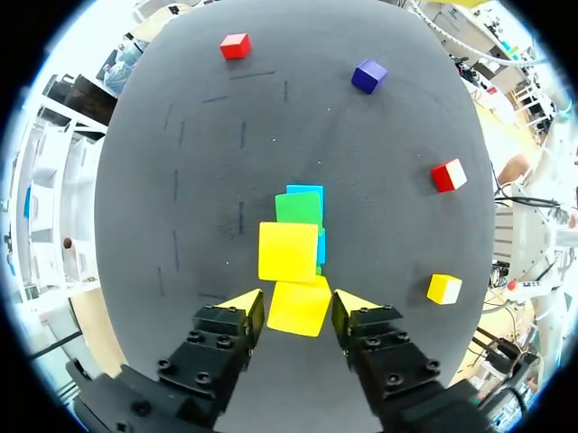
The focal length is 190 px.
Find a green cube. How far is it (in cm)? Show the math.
Location: (300, 207)
Edges: (276, 213), (321, 213)
Size in the image = 321 - 276 = 45 px
Physical size ~ 2.9 cm
Distance from the camera = focal length * physical size / size in the image = 190 * 2.9 / 45 = 12.2 cm
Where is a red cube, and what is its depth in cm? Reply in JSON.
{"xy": [448, 176], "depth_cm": 15.6}
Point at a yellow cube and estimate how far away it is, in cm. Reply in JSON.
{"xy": [444, 286], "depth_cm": 15.5}
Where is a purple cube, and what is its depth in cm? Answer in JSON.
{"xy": [370, 72], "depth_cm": 15.4}
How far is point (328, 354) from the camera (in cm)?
18.3
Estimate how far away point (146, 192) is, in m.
0.186
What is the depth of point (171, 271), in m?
0.185
